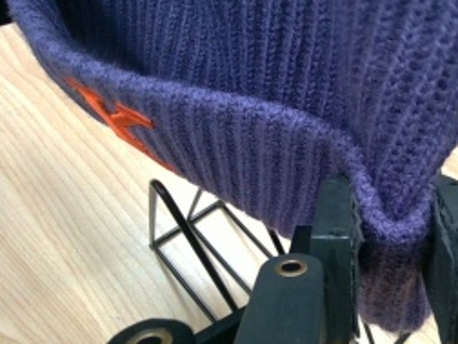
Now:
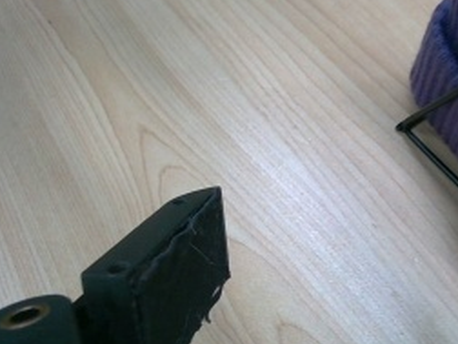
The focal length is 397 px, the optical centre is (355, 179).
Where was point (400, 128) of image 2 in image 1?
[152, 245]
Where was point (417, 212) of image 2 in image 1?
[150, 305]
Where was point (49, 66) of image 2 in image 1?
out of view
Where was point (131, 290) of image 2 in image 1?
on the gripper
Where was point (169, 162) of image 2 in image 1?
out of view
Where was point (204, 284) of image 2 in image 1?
on the gripper
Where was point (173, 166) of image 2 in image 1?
out of view
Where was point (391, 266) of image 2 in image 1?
out of view
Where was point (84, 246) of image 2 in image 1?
out of view
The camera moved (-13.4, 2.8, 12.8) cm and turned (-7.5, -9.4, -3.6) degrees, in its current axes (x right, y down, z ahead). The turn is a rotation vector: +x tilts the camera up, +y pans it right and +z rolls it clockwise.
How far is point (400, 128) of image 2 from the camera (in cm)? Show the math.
In image 1: (152, 245)
Lens distortion: small
With the camera's turn undone = (152, 245) rotated by (7.5, 9.4, 3.6) degrees = (228, 180)
Parallax in x = 228 - 400 = -172 px
Pixels from centre = 228 - 355 = -127 px
Depth = (focal length · move right - pixels from centre · move ahead) / parallax = (397 · (-13.4) - (-127) · 12.8) / (-172) = (-5319.8 - (-1625.6)) / (-172) = -3694.2 / (-172) = 21.5 cm
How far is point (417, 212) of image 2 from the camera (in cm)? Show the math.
In image 1: (150, 305)
Lens distortion: small
With the camera's turn undone = (150, 305) rotated by (7.5, 9.4, 3.6) degrees = (226, 234)
Parallax in x = 226 - 417 = -191 px
Pixels from centre = 226 - 355 = -129 px
Depth = (focal length · move right - pixels from centre · move ahead) / parallax = (397 · (-13.4) - (-129) · 12.8) / (-191) = (-5319.8 - (-1651.2)) / (-191) = -3668.6 / (-191) = 19.2 cm
